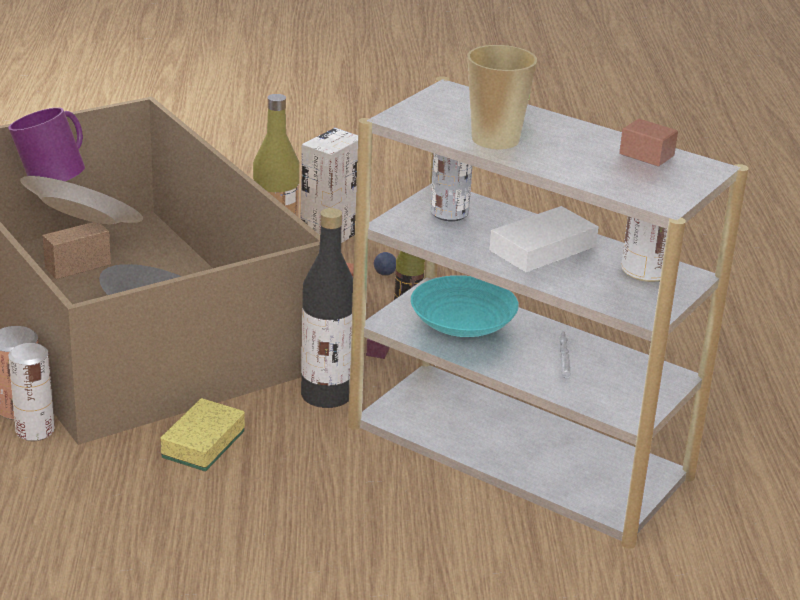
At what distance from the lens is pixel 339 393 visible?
7.501ft

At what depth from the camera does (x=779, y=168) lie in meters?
3.084

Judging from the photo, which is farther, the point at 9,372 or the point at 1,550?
the point at 9,372

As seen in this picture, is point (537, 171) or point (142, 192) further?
point (142, 192)

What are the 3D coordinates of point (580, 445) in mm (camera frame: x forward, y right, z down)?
(2215, 255, 206)

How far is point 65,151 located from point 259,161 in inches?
12.18

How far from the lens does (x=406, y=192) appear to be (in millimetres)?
2917

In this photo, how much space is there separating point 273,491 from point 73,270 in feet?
2.205

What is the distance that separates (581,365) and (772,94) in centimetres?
151.9

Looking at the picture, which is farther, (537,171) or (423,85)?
(423,85)

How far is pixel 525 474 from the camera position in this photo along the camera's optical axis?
84.64 inches

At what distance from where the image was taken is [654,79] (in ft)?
11.342

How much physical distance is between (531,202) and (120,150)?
2.485 feet

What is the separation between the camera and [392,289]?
2602mm

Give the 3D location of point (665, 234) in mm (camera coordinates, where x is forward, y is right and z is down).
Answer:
(1963, 333, -82)

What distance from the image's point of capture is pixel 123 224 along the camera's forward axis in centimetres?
275.1

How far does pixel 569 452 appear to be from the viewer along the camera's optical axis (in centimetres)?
219.9
